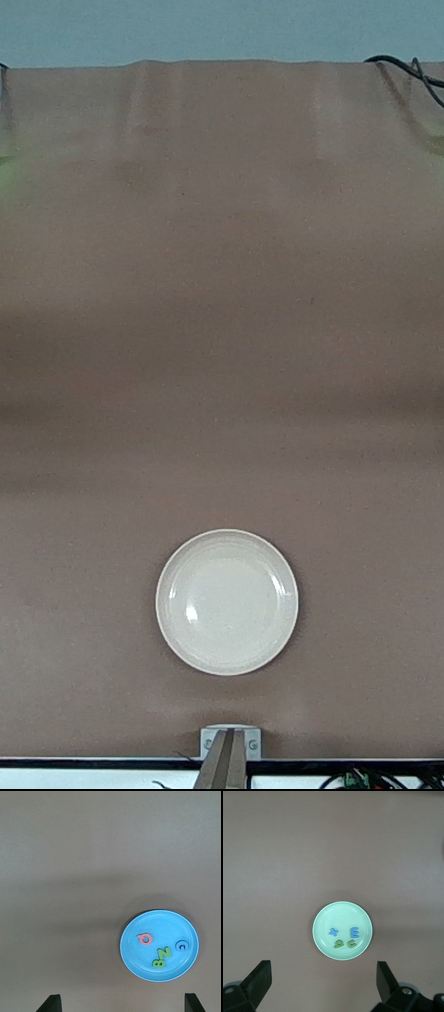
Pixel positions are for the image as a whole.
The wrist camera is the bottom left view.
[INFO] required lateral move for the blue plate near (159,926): right
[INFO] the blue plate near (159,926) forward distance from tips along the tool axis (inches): 14.7
